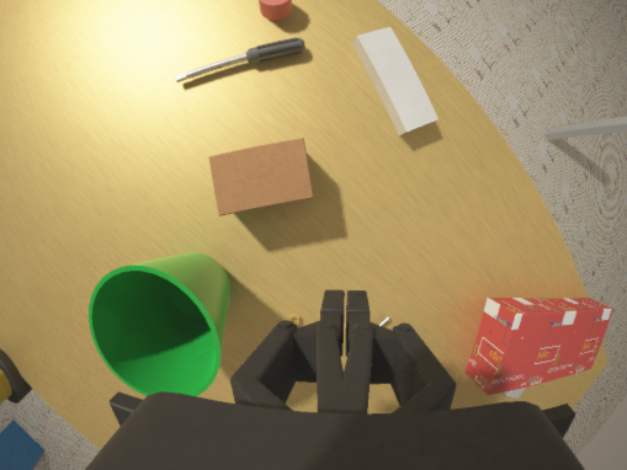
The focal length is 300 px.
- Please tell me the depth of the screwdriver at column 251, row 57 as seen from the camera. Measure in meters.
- 0.211 m
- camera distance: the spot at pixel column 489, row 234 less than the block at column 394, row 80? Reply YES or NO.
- NO
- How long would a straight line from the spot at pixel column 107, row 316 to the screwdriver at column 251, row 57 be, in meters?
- 0.223 m
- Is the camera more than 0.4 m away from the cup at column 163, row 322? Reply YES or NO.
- NO
